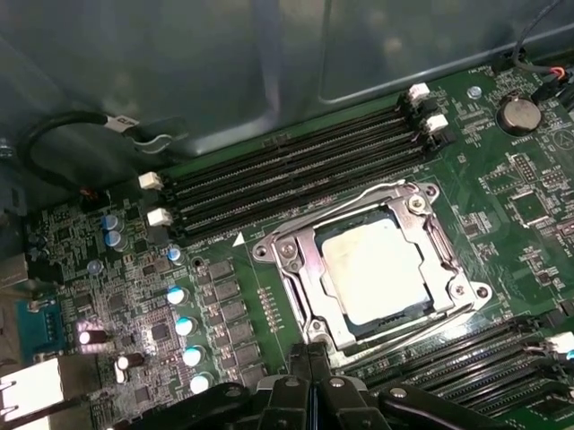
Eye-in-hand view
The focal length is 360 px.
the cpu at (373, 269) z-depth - 17cm
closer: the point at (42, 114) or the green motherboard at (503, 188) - the point at (42, 114)
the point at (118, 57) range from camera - 13cm
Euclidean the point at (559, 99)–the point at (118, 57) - 24cm
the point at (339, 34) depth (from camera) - 15cm
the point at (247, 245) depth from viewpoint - 18cm
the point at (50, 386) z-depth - 14cm
